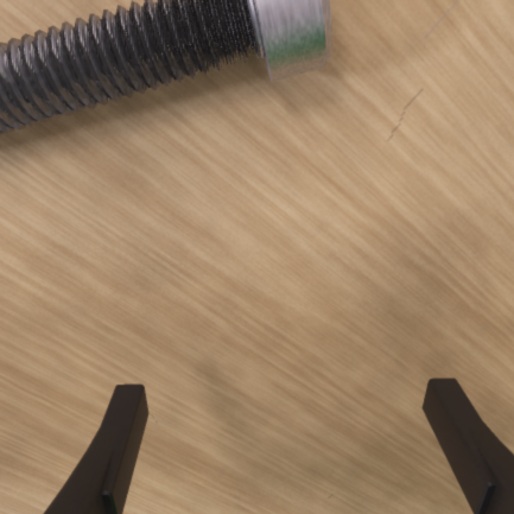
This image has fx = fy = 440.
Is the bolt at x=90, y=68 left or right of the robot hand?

Hmm, left.

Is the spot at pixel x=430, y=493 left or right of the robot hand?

Hmm, right.

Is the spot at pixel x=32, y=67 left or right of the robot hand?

Hmm, left.

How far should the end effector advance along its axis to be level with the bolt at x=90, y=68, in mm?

Around 22mm to go.

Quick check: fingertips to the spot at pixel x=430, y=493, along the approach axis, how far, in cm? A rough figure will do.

I'd say 5cm.

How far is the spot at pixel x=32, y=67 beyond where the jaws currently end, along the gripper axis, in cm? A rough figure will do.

That'd be 2cm.

